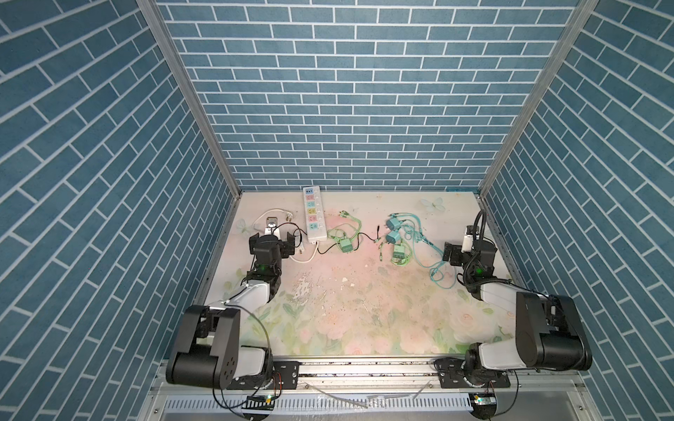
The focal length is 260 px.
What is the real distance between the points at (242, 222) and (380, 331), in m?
0.730
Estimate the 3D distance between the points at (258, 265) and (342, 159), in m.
0.622
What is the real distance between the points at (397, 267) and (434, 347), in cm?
28.6
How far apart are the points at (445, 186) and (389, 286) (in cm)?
61.5
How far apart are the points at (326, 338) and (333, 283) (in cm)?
18.7
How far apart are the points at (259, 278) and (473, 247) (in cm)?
60.2
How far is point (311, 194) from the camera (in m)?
1.194
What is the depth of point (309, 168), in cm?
118.4
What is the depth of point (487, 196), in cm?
126.4
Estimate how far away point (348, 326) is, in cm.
84.9
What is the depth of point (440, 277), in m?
0.960
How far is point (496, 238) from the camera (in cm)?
112.6
